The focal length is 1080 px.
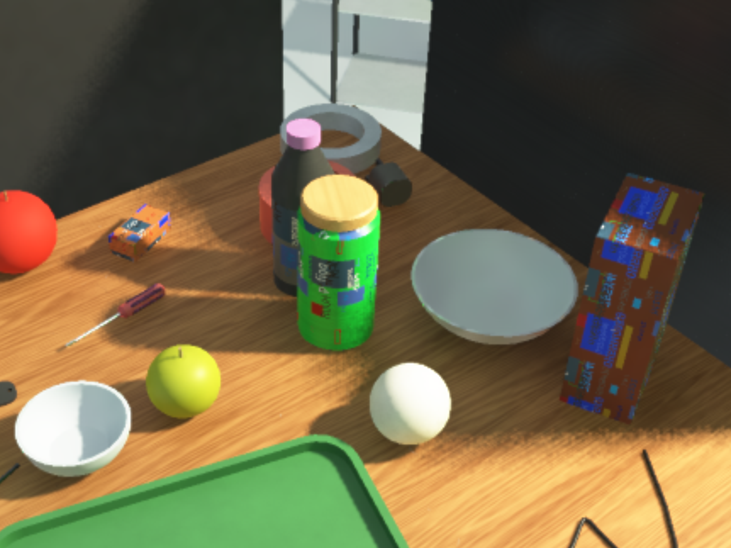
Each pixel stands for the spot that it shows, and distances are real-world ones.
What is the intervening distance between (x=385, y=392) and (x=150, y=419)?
206 mm

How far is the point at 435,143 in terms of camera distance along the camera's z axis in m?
1.43

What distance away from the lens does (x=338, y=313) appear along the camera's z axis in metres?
0.95

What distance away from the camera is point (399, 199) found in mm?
1154

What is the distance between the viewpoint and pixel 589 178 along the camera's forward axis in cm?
122.3

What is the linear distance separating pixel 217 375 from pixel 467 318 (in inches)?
9.92

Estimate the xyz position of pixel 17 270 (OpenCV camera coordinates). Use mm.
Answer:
(-333, -3, 1027)

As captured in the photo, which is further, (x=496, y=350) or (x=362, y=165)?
(x=362, y=165)

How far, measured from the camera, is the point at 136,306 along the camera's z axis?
3.301 ft

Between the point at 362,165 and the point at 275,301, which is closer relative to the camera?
the point at 275,301

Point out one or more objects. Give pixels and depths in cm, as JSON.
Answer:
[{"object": "plug", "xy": [389, 184], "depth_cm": 113.5}]

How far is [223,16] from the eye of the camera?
1.33 metres

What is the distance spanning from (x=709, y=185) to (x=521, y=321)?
24.7 cm

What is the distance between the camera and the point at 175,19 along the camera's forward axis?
1.28m

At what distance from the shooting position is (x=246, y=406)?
0.93 m

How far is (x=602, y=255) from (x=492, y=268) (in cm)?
23.3

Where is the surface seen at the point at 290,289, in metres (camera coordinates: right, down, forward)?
(-0.072, 0.015, 1.036)
